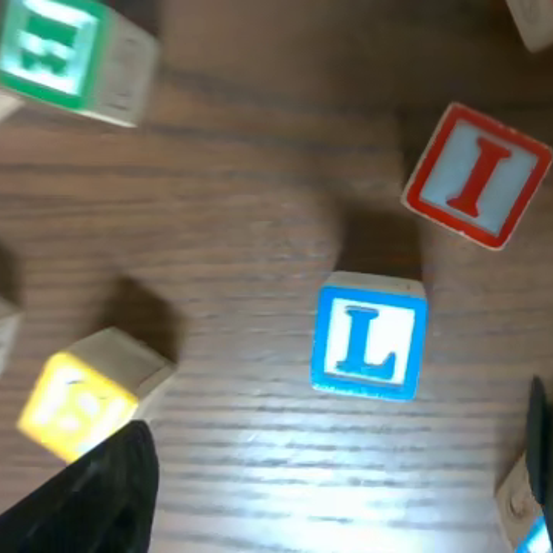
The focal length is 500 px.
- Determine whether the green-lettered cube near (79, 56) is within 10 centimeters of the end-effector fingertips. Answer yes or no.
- No.
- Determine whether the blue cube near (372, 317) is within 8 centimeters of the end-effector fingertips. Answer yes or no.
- Yes.
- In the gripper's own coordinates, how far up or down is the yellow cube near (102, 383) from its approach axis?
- 2.1 centimeters down.
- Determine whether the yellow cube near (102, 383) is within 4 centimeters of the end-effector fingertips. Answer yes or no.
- No.
